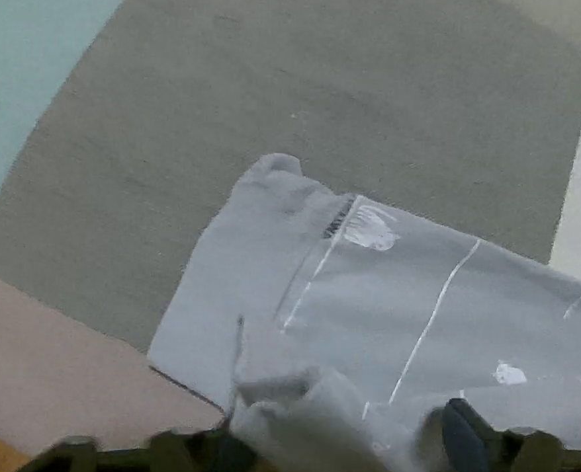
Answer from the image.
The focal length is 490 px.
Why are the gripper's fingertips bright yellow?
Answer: The gripper's fingertips are dark, not bright yellow.
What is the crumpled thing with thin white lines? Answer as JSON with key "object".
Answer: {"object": "piece of fabric"}
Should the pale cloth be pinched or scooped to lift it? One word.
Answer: Pinched
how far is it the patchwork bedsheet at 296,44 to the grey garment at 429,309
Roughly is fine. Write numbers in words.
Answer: thirteen centimetres
